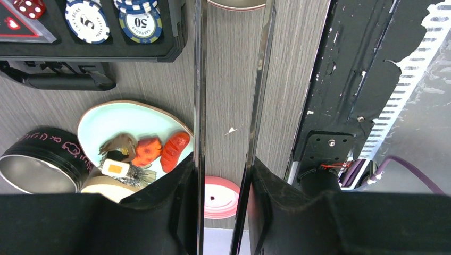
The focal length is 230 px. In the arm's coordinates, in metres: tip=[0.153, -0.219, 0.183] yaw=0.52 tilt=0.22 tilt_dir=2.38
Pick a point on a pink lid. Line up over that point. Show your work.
Pink lid: pixel (221, 188)
Spot straight below the gripper: (232, 58)
Offset right in the image ≈ -0.015 m
Offset up in the image ≈ -0.258 m
Image right, in the arm's axes = (cos(yaw), sin(yaw)) = (cos(0.52), sin(0.52)) = (0.868, 0.497)
Image up, in the arm's axes = (-sin(yaw), cos(yaw)) = (-0.497, 0.868)
Move = offset right × image right + offset up × image up = -0.015 × (0.868, 0.497) + (-0.258) × (-0.497, 0.868) = (0.115, -0.231) m
New position = tip + move = (0.153, -0.219) + (0.115, -0.231) = (0.268, -0.450) m
Distance to move = √(0.115² + (-0.231)²) = 0.258 m
Lined up before the move (within 0.02 m)? 0.258 ≥ 0.02, so no
